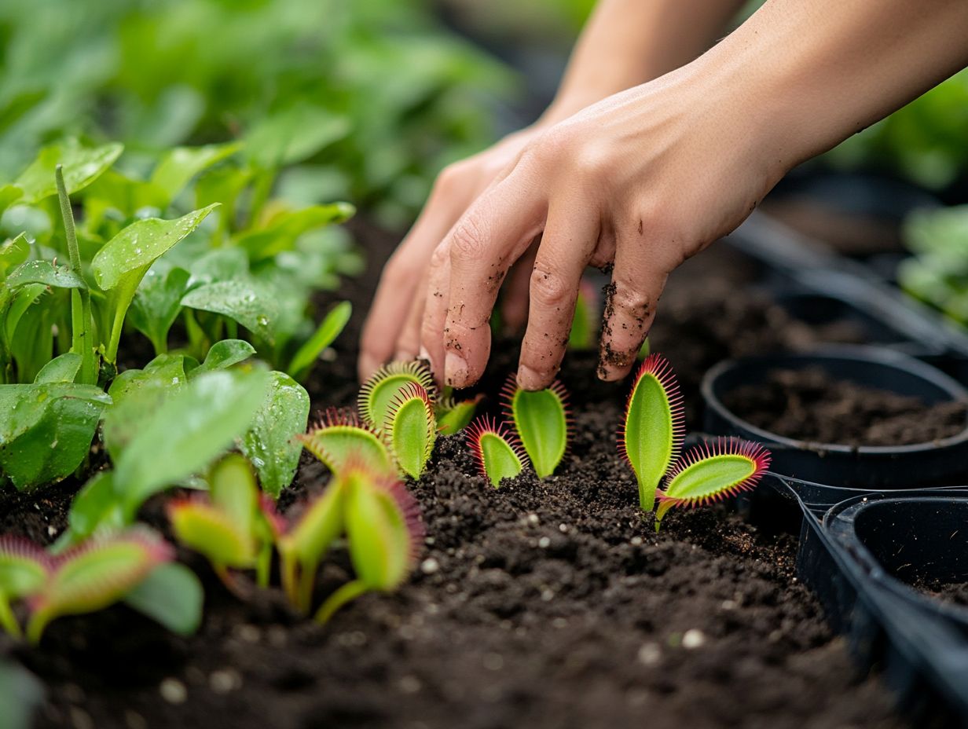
1. What's the extra depth of the plant stem at (x=78, y=294) beyond the green leaf at (x=188, y=433)? (in m) A rough figure will do. Digits only.
0.09
2. distance from camera to the point at (x=186, y=274)? (in m) A rough figure will do. Digits only.
0.57
3. is the camera less than 0.4m away from the point at (x=653, y=8)
Nope.
4. Would the point at (x=953, y=623) be more than 0.21m from the camera in this shot?
Yep.
5. How far is the plant stem at (x=78, y=294) away from the green leaf at (x=188, y=433)? (in m) A rough figure will do. Digits only.
0.12
